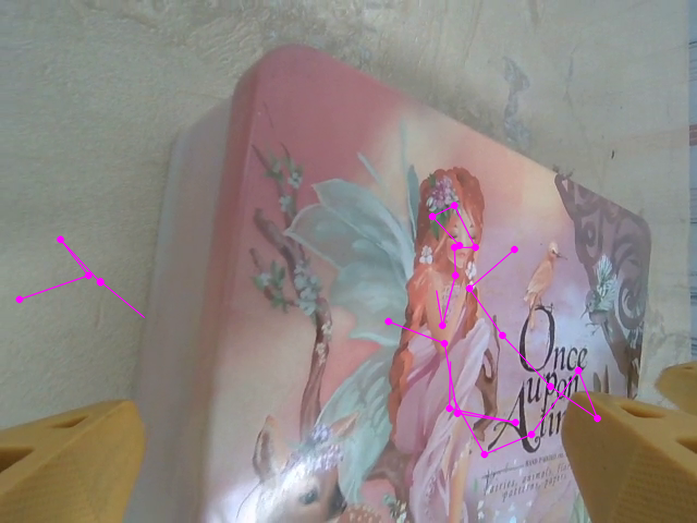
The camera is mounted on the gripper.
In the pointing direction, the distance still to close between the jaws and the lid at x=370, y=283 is 36 mm.
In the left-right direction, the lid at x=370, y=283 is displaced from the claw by 5 mm to the right.
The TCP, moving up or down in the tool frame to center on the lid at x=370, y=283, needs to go 14 mm up.
